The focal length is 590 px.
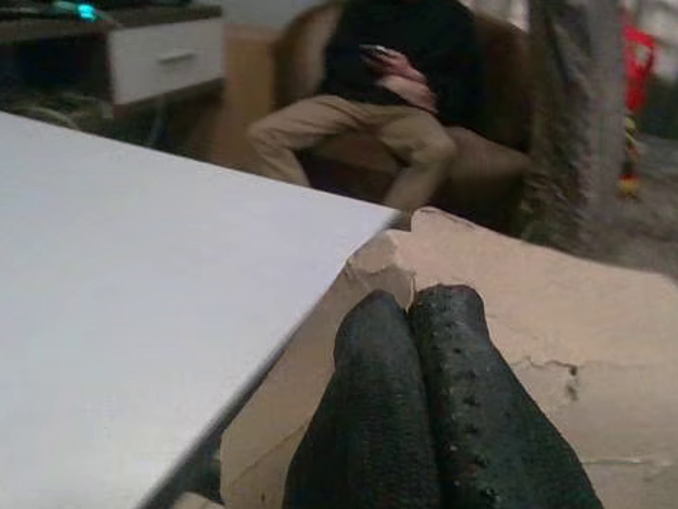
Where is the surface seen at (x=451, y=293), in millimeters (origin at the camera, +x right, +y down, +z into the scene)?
(17, 6, 87)

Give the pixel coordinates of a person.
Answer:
[394,81]

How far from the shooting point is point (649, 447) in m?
0.104

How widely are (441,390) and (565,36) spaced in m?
0.769

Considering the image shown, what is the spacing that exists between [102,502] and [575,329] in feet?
0.580

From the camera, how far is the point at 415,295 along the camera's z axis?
0.318 ft

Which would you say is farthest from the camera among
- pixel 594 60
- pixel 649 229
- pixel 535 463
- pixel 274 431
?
pixel 649 229

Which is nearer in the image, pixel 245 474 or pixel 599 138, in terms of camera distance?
pixel 245 474

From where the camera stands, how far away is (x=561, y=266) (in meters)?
0.135

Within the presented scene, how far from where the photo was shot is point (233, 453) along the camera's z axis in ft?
0.457

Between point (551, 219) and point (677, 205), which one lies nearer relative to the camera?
point (551, 219)

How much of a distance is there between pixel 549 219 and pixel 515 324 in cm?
75.9

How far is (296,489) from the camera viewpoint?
6.3 cm

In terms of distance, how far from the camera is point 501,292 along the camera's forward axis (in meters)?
0.120

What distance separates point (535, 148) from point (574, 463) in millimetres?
823

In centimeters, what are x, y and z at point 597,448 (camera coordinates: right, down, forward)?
(4.7, 3.6, 10.5)

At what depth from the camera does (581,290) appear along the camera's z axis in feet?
0.418

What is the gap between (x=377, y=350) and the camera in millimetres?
75
